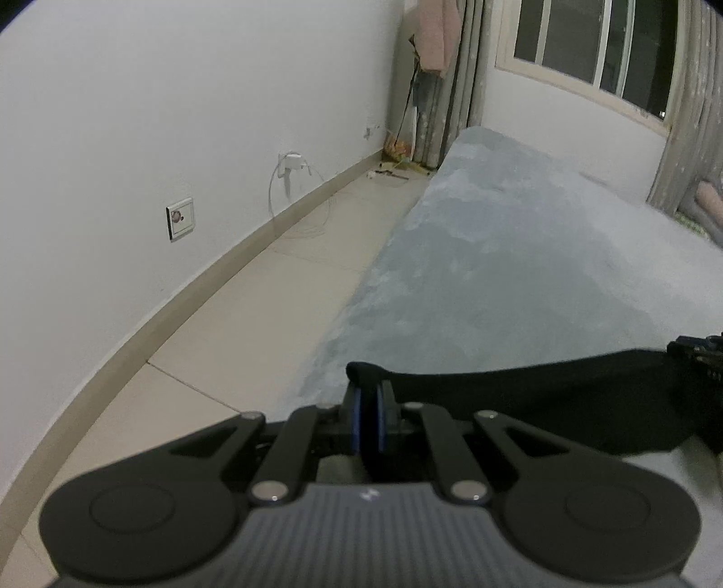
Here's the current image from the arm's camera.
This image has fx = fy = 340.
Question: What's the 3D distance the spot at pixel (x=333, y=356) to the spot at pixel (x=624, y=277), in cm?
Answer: 45.7 cm

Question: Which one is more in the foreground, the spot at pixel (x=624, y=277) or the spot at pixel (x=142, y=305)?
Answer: The spot at pixel (x=624, y=277)

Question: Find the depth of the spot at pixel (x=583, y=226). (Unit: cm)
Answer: 53.5 cm

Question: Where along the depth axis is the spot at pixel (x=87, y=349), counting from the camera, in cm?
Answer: 52.7 cm

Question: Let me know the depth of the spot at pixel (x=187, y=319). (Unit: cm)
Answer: 84.3 cm

